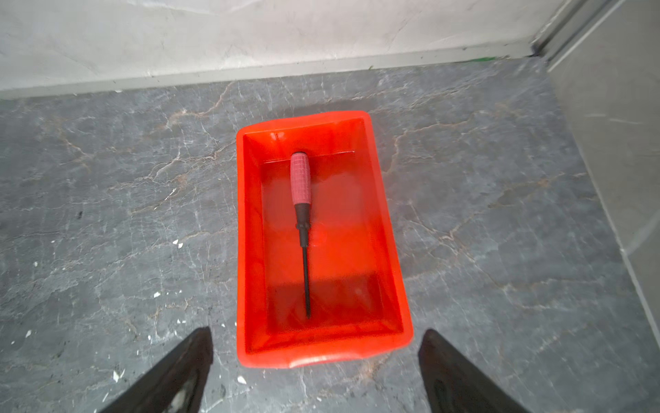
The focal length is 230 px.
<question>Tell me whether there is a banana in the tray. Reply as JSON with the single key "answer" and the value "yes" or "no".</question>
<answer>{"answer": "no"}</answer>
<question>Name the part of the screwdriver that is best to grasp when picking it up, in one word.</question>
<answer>Handle</answer>
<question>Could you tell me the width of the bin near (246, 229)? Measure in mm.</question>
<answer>The bin near (246, 229): about 127 mm.</answer>
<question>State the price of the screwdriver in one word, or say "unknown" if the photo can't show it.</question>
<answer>Unknown</answer>
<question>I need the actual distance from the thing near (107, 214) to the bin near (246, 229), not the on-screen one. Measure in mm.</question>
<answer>Roughly 200 mm.</answer>
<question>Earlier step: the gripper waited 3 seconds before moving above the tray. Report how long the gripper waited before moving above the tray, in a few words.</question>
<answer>3 seconds</answer>
